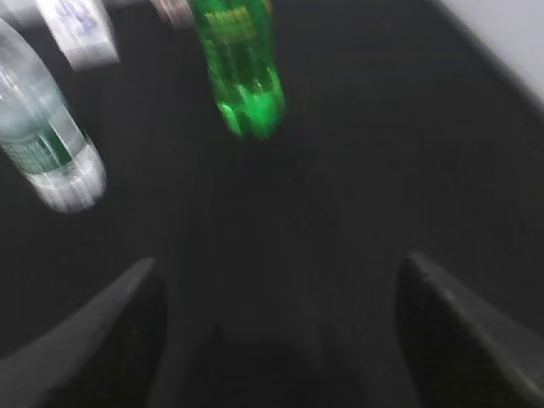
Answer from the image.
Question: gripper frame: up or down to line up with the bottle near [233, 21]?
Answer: up

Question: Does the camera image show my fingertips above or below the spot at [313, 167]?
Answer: below

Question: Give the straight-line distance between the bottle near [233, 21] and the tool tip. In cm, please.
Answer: 24.4cm

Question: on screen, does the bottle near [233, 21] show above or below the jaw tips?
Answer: above

